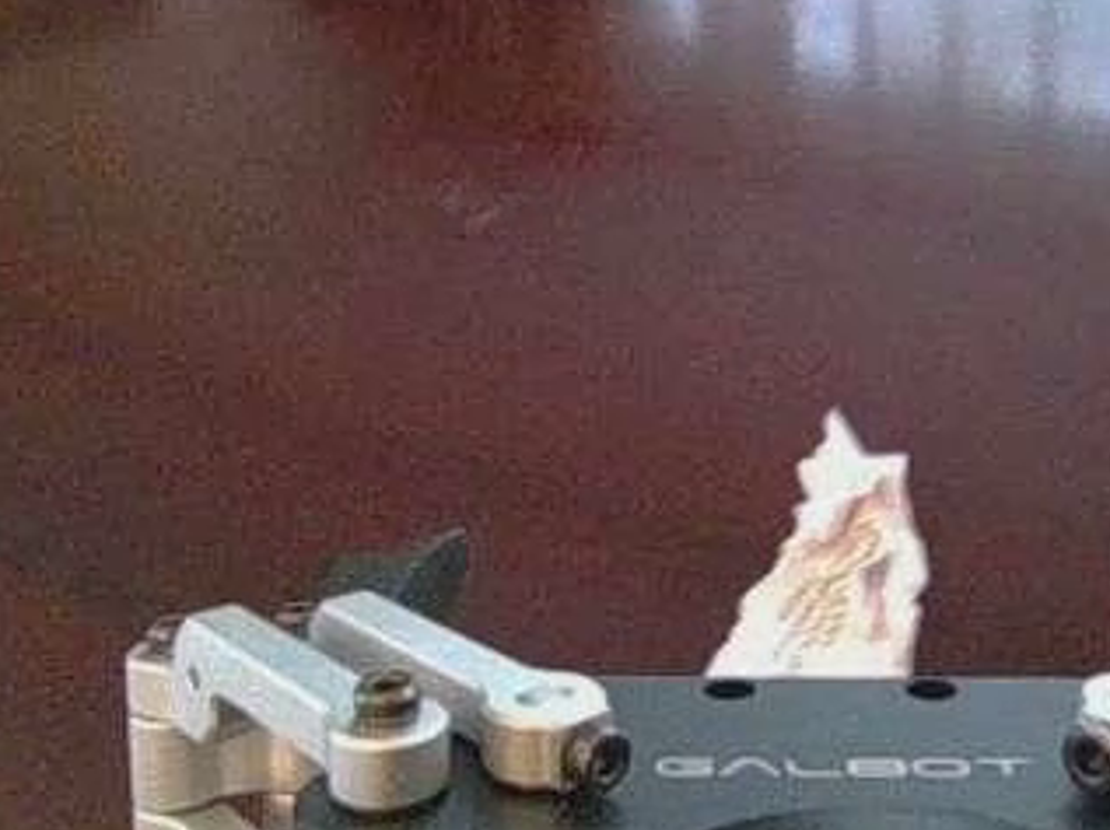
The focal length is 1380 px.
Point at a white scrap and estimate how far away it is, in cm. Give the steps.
Position in the image: (828, 569)
Edge pixels: (780, 547), (923, 611)
Size in pixels = sqrt((923 - 780)**2 + (611 - 547)**2) = 157 px
Real size ~ 3.0 cm
Distance from the camera = focal length * real size / size in pixels = 1380 * 3.0 / 157 = 26.4 cm
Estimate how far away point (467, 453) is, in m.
0.291
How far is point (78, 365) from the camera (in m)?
0.324
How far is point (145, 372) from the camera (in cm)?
32.0
